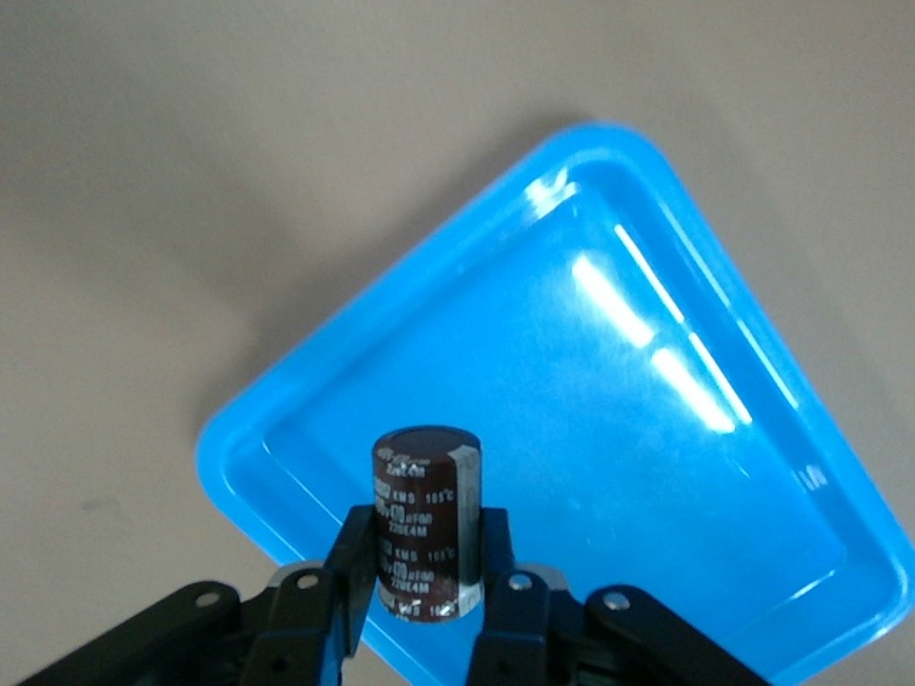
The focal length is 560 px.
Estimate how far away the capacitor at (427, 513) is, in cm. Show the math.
True span ≈ 5.2 cm
Edge pixels: (427, 426), (427, 622)
Span in the image = 622 − 426 = 196 px
Distance from the camera = focal length × true span ÷ span in the image = 560 × 5.2 ÷ 196 = 14.9 cm
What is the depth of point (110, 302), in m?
0.268
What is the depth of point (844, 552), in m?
0.320
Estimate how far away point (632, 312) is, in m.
0.277
